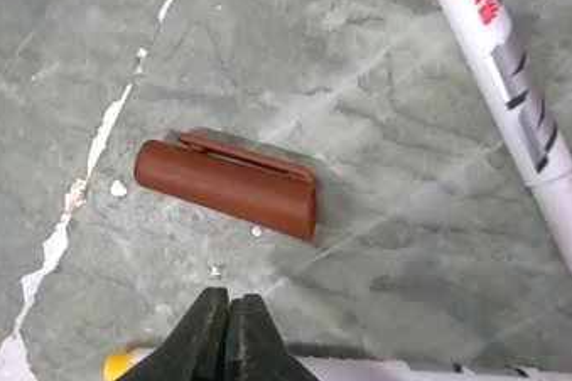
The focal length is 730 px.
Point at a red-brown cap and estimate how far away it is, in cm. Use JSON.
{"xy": [205, 171], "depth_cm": 15.9}
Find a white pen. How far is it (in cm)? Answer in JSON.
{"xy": [478, 19], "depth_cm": 13.4}
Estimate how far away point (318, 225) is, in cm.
16.3
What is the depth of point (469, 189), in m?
0.152
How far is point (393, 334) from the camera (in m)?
0.164
